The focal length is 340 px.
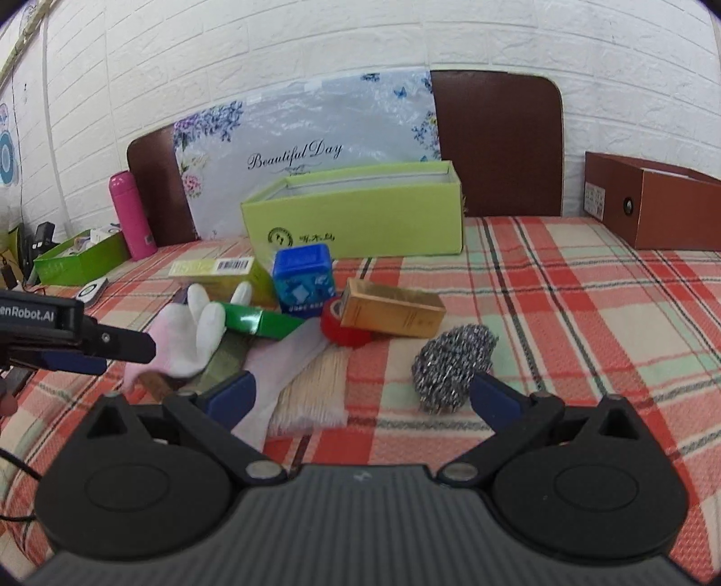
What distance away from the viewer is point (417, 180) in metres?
0.496

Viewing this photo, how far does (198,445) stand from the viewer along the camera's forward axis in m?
0.064

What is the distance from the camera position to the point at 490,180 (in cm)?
48.5

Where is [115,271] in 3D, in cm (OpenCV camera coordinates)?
(-50.6, -4.5, 55.0)

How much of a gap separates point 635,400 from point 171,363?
13.56 inches

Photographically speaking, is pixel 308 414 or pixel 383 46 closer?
pixel 308 414

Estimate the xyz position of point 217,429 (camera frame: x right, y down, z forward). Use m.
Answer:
(-0.034, 0.032, 0.069)

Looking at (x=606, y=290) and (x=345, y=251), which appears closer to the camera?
(x=606, y=290)

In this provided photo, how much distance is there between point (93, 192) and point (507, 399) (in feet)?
3.180

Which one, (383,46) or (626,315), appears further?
(383,46)

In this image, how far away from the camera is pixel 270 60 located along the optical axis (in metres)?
0.459

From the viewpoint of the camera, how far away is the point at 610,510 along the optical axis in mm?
36

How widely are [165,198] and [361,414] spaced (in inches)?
24.73

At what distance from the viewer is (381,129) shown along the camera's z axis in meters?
0.477

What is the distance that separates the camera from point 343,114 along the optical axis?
1.552ft

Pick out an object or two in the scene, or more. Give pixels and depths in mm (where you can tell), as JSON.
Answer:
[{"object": "brown box", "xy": [654, 203]}, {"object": "pink-cuffed white glove", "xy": [189, 338], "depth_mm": 251}, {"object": "light green box", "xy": [361, 217], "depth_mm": 387}, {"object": "steel scourer", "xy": [451, 361], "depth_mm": 197}, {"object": "blue cube box", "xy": [302, 280], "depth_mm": 292}, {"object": "gold box", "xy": [392, 313], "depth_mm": 258}]

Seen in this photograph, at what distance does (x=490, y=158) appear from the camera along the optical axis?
1.536 feet

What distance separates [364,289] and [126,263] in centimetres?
61.0
